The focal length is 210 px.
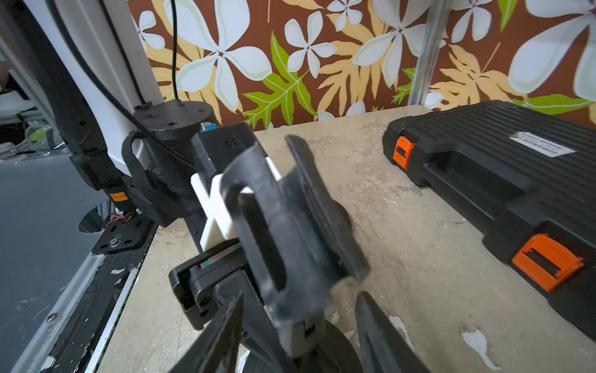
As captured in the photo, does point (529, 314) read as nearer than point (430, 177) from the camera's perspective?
Yes

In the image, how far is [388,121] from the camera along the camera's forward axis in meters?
0.593

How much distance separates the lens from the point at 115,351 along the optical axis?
8.84 inches

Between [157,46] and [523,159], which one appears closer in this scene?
[523,159]

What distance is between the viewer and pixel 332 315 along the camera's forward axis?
231mm

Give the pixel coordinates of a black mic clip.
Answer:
[290, 232]

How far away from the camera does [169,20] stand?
0.484 metres

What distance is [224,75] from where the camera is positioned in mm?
574

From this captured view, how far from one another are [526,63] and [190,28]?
2.413ft

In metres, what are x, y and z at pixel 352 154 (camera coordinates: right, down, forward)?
(0.127, -0.068, 0.480)

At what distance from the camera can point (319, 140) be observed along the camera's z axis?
1.790 ft

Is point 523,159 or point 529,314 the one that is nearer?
point 529,314

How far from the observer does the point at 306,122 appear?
0.697m

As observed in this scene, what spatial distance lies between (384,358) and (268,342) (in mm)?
73

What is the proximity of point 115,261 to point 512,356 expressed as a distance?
0.486m

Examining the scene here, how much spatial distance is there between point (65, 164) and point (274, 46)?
62.6 cm

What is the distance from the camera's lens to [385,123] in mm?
585

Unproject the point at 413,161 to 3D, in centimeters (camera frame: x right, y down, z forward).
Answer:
(20.3, -4.1, 36.6)
